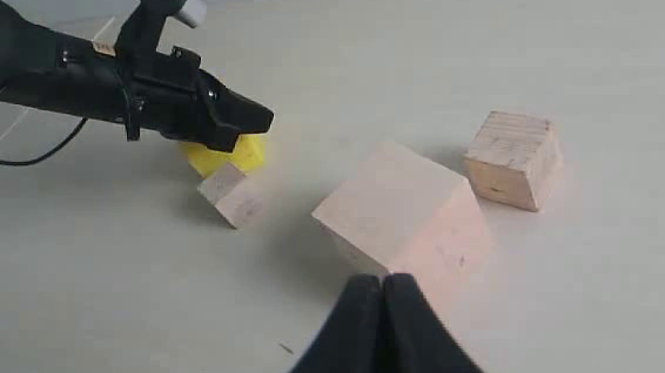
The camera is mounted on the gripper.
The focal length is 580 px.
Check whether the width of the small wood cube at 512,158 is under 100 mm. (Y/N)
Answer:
Y.
